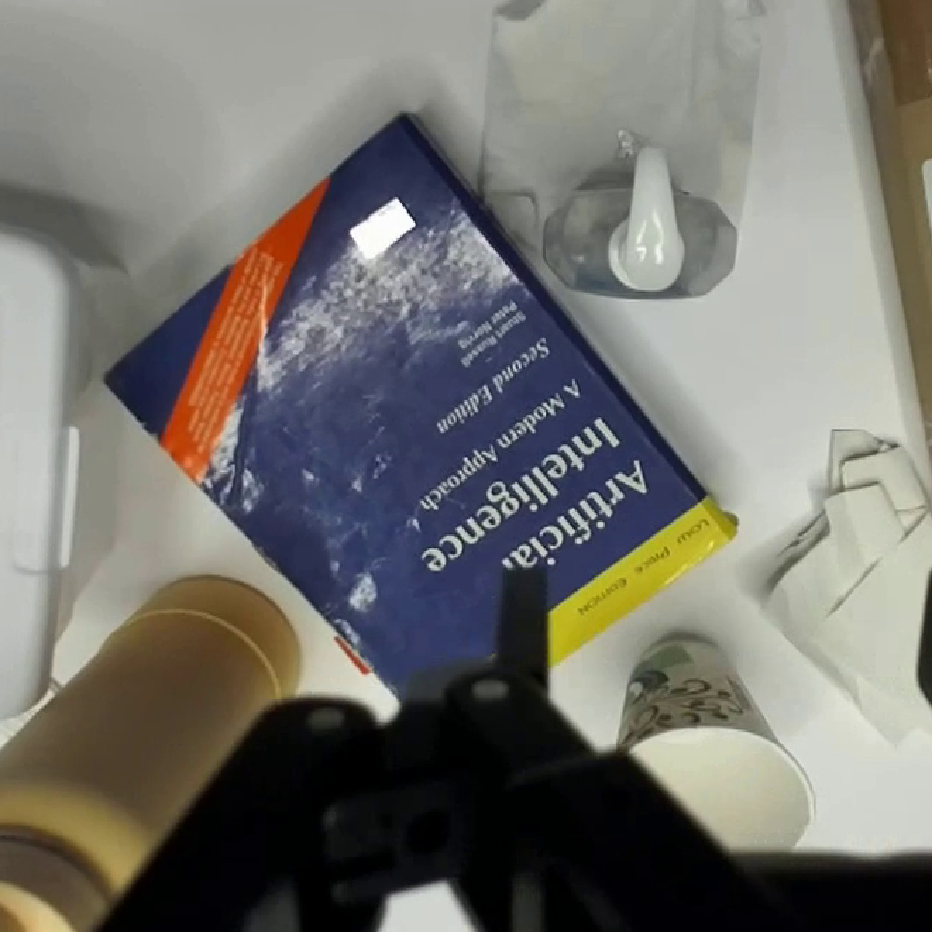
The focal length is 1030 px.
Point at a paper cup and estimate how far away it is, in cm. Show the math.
Position in the image: (714, 763)
Opposite edges: (635, 668), (807, 826)
Size in pixels = √((807 − 635)² + (826 − 668)²) = 234 px
Actual size ≈ 11.2 cm
Distance from the camera = focal length × actual size / size in pixels = 1030 × 11.2 / 234 = 49.3 cm
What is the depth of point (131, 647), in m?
0.46
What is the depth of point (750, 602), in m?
0.53
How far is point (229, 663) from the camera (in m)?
0.47
